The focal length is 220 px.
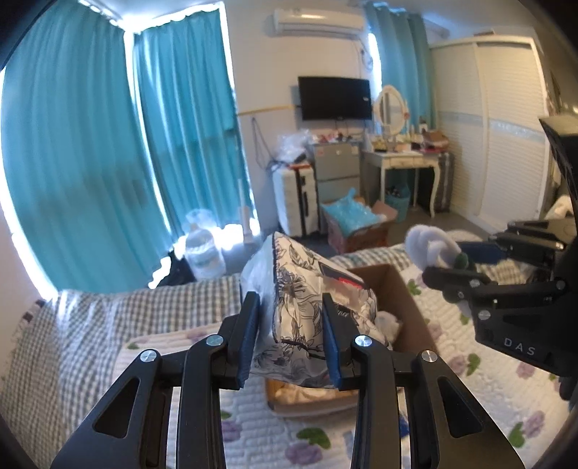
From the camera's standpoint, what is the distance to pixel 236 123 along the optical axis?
72.09 inches

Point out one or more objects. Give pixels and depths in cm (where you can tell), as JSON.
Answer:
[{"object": "quilted bed", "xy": [506, 389]}, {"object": "floral-print tissue pack", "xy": [310, 303], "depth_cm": 10.5}, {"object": "cardboard box", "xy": [405, 299], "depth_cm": 30.3}]

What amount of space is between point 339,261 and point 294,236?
55.16 inches

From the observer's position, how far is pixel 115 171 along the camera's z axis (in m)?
1.195

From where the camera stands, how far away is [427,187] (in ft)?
6.563

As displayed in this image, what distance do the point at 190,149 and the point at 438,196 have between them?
8.338 ft

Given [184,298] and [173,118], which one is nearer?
[184,298]

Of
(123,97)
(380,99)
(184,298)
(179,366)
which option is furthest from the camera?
(380,99)

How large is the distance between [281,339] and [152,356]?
53 millimetres

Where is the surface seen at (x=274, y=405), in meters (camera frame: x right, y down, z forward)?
(-0.011, 0.166, 0.184)

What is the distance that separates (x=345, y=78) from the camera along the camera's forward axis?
62.88 inches

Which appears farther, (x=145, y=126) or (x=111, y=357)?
(x=145, y=126)

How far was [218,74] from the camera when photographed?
1.546 m

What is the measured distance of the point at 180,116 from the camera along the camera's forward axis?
64.16 inches

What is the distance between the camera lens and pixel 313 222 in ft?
6.171

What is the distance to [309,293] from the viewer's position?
10.9cm

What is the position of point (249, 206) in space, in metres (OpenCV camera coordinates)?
(-0.364, -0.357, 2.171)

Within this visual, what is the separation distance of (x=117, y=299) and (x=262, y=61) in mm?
2065
